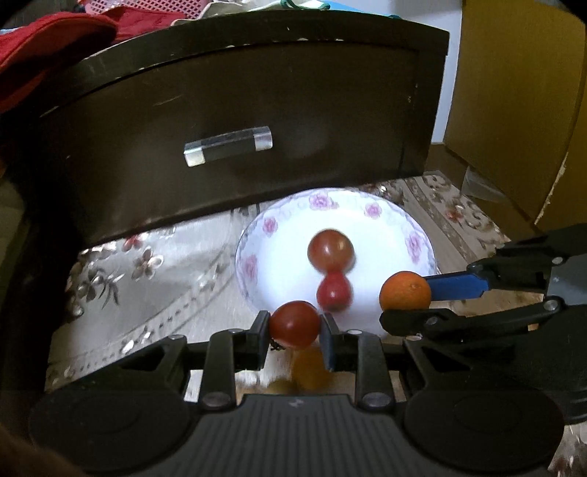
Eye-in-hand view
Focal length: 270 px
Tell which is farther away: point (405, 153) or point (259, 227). point (405, 153)
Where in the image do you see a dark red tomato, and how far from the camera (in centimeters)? (294, 324), 14.2 centimetres
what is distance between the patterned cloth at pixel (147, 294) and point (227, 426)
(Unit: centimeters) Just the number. 25.0
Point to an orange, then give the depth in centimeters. (404, 291), 16.0 centimetres
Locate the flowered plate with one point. (422, 239)
